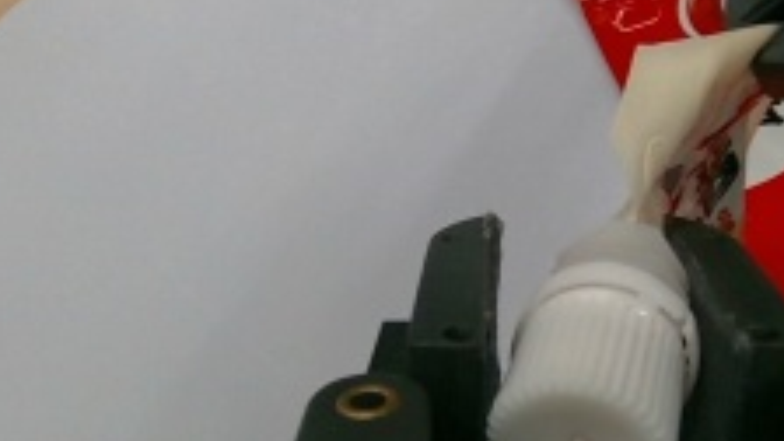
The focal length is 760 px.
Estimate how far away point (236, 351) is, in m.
0.257
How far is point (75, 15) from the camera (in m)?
0.362
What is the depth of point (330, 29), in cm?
33.0
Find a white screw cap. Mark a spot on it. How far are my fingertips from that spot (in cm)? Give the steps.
Where the fingertips would meet: pixel (562, 288), depth ≈ 11.4 cm
White screw cap: pixel (586, 411), depth ≈ 7.5 cm
Ahead = object depth - fingertip depth = 7.5 - 11.4 = -3.9 cm
Right of the fingertips ≈ -0.1 cm
Down from the fingertips ≈ 1.0 cm
Straight-line distance = √(ahead² + right² + down²) = √((-3.9)² + (-0.1)² + 1.0²) = 4.0 cm
